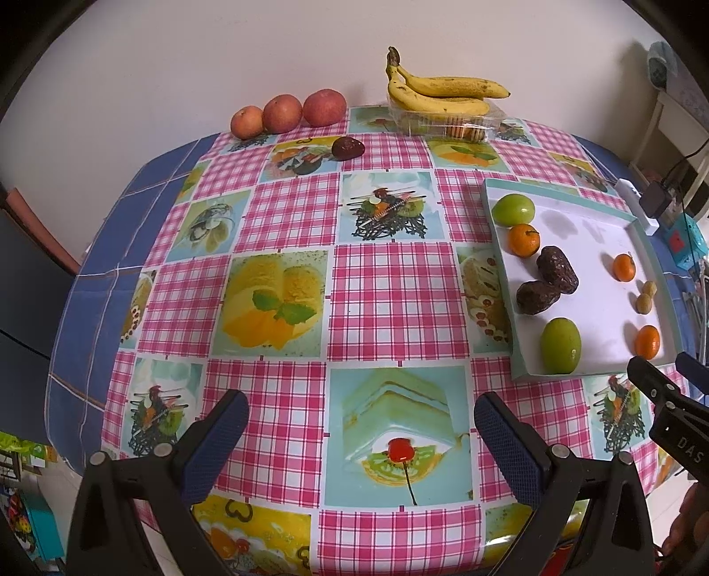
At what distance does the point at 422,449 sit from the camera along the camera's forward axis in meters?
0.184

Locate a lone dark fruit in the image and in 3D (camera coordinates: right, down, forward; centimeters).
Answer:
(347, 147), at (-1.5, -21.4, 31.0)

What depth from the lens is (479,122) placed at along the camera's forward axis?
302 mm

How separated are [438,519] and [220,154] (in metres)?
0.598

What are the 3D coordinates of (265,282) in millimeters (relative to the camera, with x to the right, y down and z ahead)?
(-95, -30, 265)

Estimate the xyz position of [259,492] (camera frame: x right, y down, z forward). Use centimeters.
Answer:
(-7.9, 14.3, 17.1)

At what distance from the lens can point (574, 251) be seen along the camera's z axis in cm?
24.4

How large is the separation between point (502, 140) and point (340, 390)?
1.539ft

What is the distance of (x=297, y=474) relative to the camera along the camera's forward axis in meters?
0.179

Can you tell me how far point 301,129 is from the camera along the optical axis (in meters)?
0.409

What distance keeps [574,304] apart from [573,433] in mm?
132

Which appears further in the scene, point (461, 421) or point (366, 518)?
point (461, 421)

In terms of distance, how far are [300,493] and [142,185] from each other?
0.661 m

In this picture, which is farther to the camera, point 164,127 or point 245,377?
point 164,127

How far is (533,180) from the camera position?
0.960 feet

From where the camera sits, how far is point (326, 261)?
268mm

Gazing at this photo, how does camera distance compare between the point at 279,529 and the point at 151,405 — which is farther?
the point at 151,405

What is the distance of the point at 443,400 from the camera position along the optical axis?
20.1 centimetres
